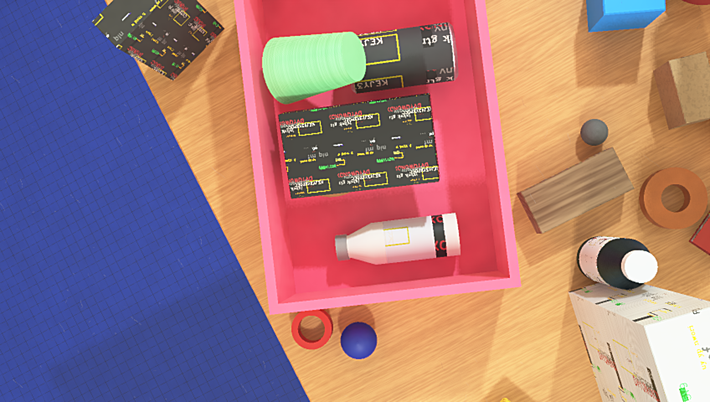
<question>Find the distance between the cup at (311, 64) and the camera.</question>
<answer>~79.9 cm</answer>
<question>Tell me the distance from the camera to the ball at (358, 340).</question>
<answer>~85.9 cm</answer>
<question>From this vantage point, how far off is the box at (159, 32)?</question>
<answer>~79.9 cm</answer>
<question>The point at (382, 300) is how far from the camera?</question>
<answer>~78.1 cm</answer>
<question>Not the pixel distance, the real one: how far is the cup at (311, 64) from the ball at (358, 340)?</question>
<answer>~31.1 cm</answer>
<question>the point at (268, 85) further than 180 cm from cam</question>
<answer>No</answer>
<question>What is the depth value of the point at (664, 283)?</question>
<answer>~87.5 cm</answer>
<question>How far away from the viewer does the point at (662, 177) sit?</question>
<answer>~86.1 cm</answer>
